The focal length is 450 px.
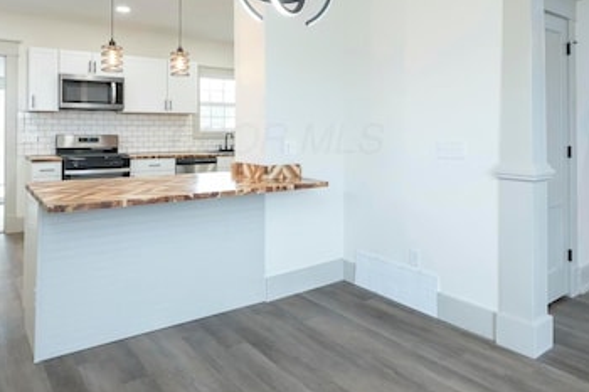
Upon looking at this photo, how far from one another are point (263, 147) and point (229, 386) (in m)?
1.65

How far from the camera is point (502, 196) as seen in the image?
286 cm

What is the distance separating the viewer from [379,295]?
3.67m

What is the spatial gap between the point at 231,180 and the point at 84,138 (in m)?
3.25

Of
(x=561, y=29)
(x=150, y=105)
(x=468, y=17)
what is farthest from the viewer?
(x=150, y=105)

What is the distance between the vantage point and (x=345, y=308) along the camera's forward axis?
3.43m

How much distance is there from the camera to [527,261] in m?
2.78

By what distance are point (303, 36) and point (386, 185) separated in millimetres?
1355

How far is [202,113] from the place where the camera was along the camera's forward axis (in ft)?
21.7

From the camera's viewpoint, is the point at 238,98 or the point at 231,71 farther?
the point at 231,71

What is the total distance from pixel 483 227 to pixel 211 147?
454cm

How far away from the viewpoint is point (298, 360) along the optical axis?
8.80 feet

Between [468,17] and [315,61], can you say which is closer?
[468,17]

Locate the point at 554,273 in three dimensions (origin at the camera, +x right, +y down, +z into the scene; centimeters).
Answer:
(195, 55, 360)

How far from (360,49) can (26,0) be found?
12.0ft

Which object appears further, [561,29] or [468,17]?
[561,29]

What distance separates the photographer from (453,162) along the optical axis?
10.2 ft

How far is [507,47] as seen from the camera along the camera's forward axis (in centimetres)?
270

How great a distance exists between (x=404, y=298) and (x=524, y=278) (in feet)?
3.01

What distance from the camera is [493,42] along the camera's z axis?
2775mm

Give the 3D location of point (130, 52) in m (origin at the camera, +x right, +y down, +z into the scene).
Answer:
(-2.23, -1.95, 5.85)

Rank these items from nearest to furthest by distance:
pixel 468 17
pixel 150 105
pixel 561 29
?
pixel 468 17 < pixel 561 29 < pixel 150 105

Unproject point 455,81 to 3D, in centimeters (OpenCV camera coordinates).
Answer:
(108, -78, 303)
